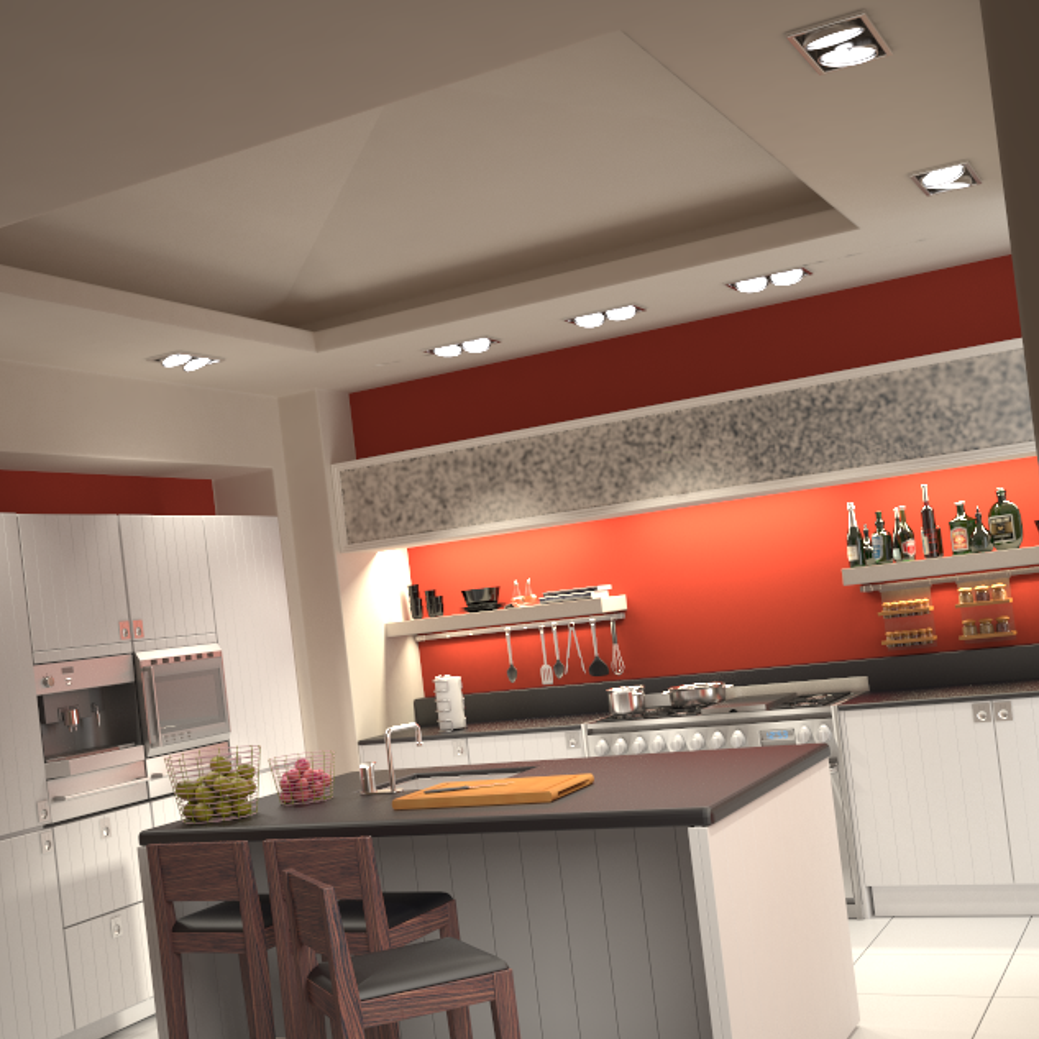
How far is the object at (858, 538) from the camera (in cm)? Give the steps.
Endpoints: (852, 503), (857, 566)
True size ≈ 32.1 cm
Apparent size = √((857 − 852)² + (566 − 503)²) = 63 px
Focal length ≈ 1460 px
Depth = focal length × true size / apparent size = 1460 × 32.1 / 63 = 743.9 cm
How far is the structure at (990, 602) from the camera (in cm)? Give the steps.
Endpoints: (985, 574), (985, 641)
True size ≈ 33.0 cm
Apparent size = 641 − 574 = 67 px
Depth = focal length × true size / apparent size = 1460 × 33.0 / 67 = 719.1 cm
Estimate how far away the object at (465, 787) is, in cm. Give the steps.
Endpoints: (422, 791), (498, 782)
True size ≈ 25.4 cm
Apparent size = √((498 − 422)² + (791 − 782)²) = 77 px
Depth = focal length × true size / apparent size = 1460 × 25.4 / 77 = 481.6 cm
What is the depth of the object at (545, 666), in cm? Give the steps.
Endpoints: (540, 625), (540, 683)
True size ≈ 33.8 cm
Apparent size = 683 − 625 = 58 px
Depth = focal length × true size / apparent size = 1460 × 33.8 / 58 = 850.8 cm
